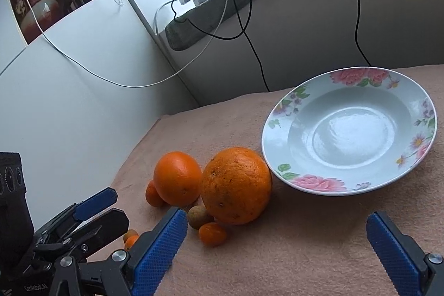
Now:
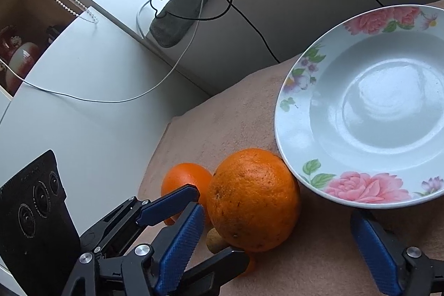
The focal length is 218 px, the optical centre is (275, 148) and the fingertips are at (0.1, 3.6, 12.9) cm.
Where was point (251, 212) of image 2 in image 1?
[238, 187]
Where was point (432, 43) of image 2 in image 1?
[390, 99]
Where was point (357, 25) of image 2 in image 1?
[339, 76]
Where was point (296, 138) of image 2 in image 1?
[276, 147]
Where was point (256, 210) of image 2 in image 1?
[242, 186]
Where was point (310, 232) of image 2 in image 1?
[274, 217]
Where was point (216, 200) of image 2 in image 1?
[211, 177]
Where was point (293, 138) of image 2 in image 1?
[273, 147]
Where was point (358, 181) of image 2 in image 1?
[315, 180]
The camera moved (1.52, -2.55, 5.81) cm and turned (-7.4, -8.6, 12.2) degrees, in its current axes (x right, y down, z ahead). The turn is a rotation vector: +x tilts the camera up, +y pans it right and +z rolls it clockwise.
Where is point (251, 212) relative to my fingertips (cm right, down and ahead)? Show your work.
Match in image 1: (238, 187)
Lens distortion: small
With the camera's turn undone = (238, 187) rotated by (7.4, 8.6, -12.2) degrees = (277, 162)
Shift in y = 162 − 212 = -50 px
Pixels from centre = 162 − 148 = 14 px
Depth = (focal length × move down − pixels from centre × move ahead) / shift = (218 × (-2.55) − 14 × 5.81) / (-50) = (-555.9 − 81.34) / (-50) = -637.24 / (-50) = 12.7 cm
Right of the camera = (x − centre x) × depth / focal length = (251 − 275) × 12.7 / 218 = -1.4 cm
Down from the camera = (y − centre y) × depth / focal length = (212 − 148) × 12.7 / 218 = 3.7 cm
Offset = (right, down, depth) − fingertips = (-1.4, 3.7, 12.7) − (0.1, 3.6, 12.9) = (-1.5, 0.1, -0.2) cm
Between the fingers? yes
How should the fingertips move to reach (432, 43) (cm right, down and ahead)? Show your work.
Match in image 1: (390, 99)
Lens distortion: too large to triangulate
Depth by eye ≈ 12.5 cm
Right of the camera ≈ 12.7 cm
Down from the camera ≈ -8.5 cm
Offset = (right, down, depth) − fingertips = (12.7, -8.5, 12.5) − (0.1, 3.6, 12.9) = (12.6, -12.1, -0.4) cm
Between the fingers? no
